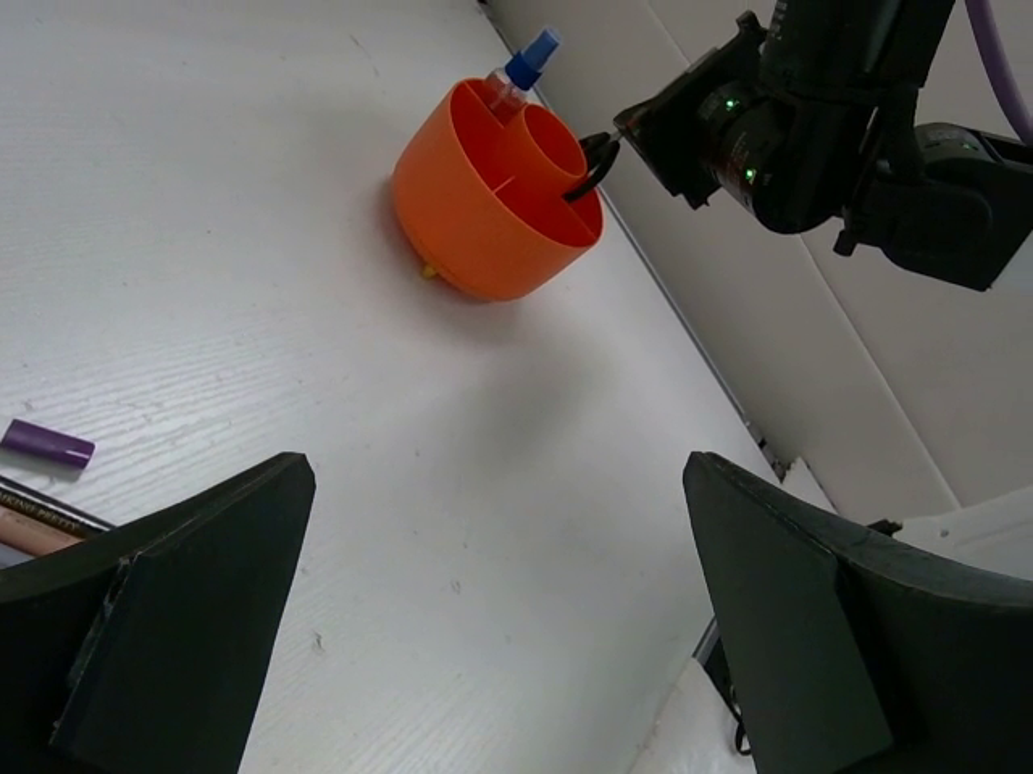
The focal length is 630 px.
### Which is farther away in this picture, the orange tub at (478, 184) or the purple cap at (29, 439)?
The orange tub

